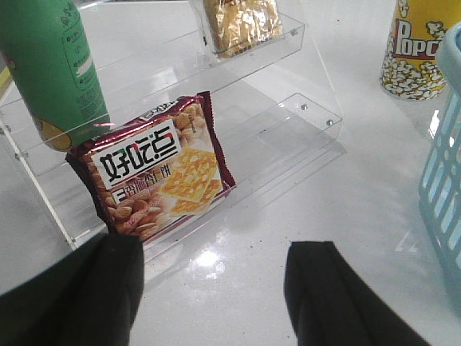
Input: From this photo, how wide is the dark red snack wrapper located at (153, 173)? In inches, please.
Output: 5.3 in
